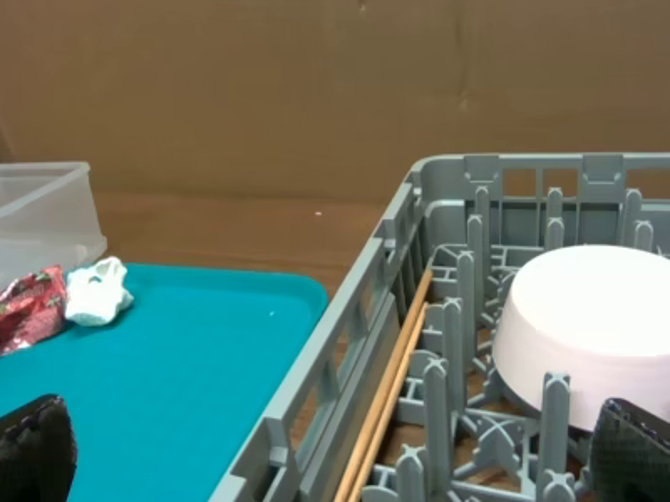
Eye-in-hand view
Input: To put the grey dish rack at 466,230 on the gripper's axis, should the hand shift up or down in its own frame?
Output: Down
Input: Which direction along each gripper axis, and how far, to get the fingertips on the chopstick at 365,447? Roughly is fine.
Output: 2 centimeters to the right / 15 centimeters down / 14 centimeters forward
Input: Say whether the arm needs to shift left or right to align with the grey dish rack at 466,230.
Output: Right
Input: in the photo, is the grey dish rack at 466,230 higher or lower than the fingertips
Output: Higher
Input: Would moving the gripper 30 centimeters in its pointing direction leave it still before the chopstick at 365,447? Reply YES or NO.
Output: NO
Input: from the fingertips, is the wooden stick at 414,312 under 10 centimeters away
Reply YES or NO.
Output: NO
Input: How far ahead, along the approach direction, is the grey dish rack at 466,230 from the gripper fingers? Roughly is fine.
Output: 34 centimeters
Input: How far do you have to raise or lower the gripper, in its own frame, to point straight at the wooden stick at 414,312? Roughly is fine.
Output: 15 centimeters down
